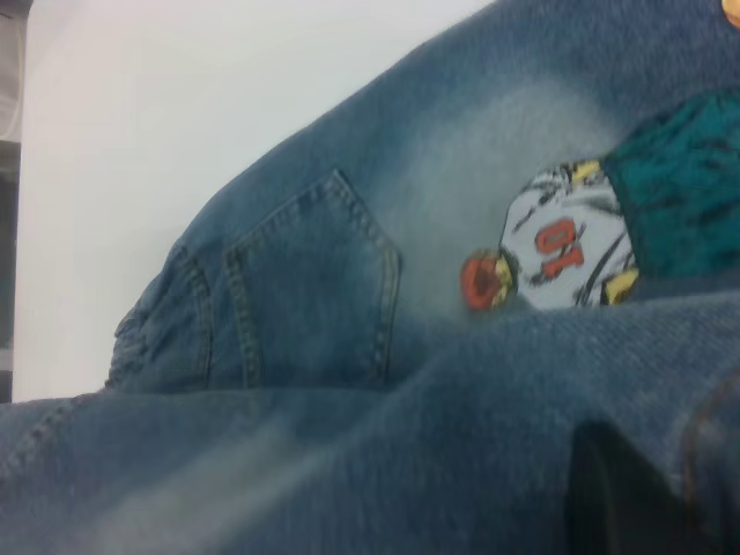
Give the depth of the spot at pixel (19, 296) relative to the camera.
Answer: ~77.0 cm
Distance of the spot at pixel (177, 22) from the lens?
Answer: ~53.7 cm
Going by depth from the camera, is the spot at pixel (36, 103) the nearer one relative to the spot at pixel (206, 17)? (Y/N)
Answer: N
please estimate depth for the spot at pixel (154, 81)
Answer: ~56.0 cm
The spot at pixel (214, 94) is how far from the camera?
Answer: ~49.6 cm
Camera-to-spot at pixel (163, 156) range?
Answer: ~54.7 cm
